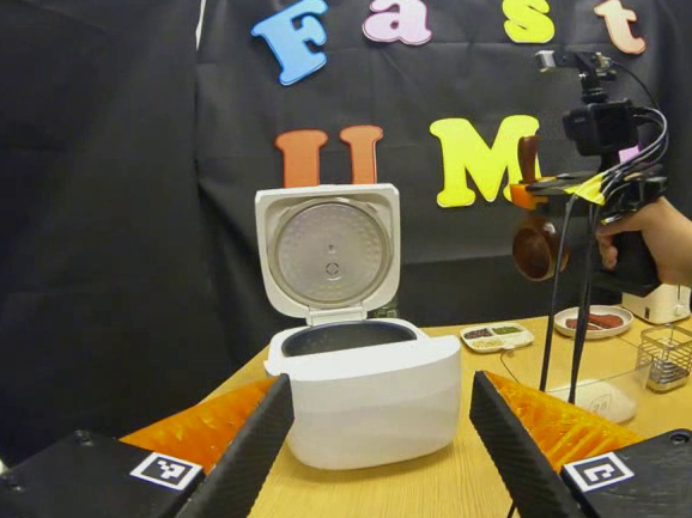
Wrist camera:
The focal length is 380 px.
**Would the lid need a longer hook than the white rice cooker to pull it in to the camera?
[a] yes
[b] no**
[a] yes

**If a horizontal line sweeps up the photo from its bottom edge, which would it touch first, the white rice cooker or the lid?
[a] the lid
[b] the white rice cooker**
[b] the white rice cooker

**Suppose the lid were placed in the white rice cooker's spot. Would it appear smaller in the camera image than it does now?
[a] yes
[b] no**
[b] no

**With scissors working up from the picture's bottom, which of the white rice cooker or the lid do they reach first?
[a] the white rice cooker
[b] the lid**
[a] the white rice cooker

